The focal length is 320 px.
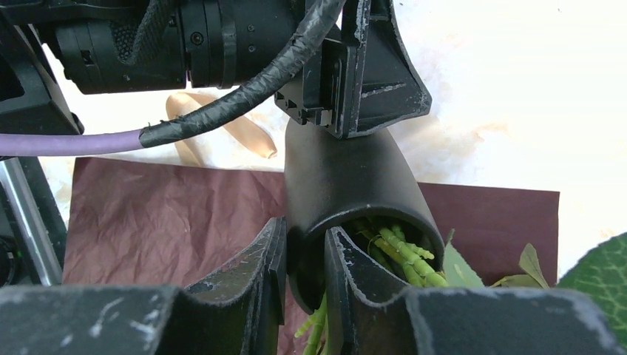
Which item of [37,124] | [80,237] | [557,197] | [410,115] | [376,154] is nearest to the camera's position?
[37,124]

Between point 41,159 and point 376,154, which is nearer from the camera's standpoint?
point 376,154

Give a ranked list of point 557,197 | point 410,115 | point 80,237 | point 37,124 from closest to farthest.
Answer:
point 37,124
point 410,115
point 557,197
point 80,237

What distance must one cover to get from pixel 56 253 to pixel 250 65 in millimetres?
392

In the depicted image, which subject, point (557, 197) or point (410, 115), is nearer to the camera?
point (410, 115)

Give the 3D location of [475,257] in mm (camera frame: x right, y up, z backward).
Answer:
(166, -80, -328)

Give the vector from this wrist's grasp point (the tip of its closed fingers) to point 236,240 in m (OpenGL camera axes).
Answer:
(-0.081, -0.046, -0.201)

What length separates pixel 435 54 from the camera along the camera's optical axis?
347 millimetres

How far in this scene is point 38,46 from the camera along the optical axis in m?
0.129

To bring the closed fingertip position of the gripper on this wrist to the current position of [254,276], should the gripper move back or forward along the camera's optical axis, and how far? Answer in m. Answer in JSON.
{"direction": "back", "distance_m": 0.070}

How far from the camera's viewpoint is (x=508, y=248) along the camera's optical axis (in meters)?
0.325

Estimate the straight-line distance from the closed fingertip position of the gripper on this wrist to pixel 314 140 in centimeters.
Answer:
5.8

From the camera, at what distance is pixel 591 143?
32.4 cm

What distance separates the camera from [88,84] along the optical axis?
14.1 cm

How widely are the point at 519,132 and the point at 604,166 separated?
0.089 metres

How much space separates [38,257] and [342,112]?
1.379 feet

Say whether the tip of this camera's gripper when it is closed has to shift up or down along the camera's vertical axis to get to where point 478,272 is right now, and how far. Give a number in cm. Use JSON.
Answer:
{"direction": "down", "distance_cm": 7.5}

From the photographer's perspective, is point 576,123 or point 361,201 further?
point 576,123

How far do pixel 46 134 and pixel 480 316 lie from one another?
0.560ft

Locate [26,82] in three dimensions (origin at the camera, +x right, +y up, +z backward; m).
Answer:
(-0.109, 0.037, -0.120)

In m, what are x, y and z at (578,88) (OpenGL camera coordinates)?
(0.276, 0.095, -0.330)

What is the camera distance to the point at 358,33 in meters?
0.152

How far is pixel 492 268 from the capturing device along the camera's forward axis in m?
0.325

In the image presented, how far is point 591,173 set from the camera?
1.057 feet

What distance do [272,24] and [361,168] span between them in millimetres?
83

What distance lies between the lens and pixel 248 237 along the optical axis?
0.348 m

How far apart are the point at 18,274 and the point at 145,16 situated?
1.344ft
